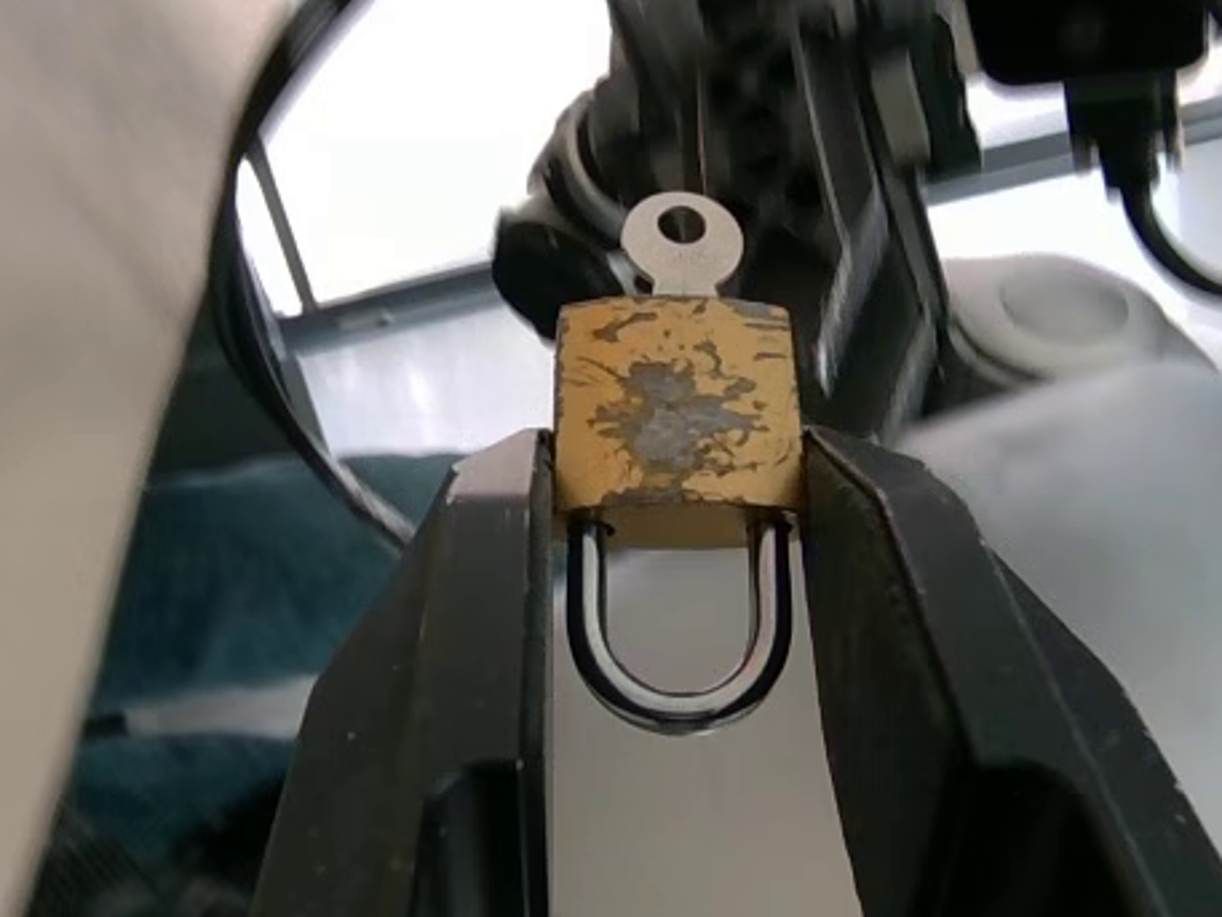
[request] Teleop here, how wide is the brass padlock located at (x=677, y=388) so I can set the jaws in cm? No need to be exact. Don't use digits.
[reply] two centimetres
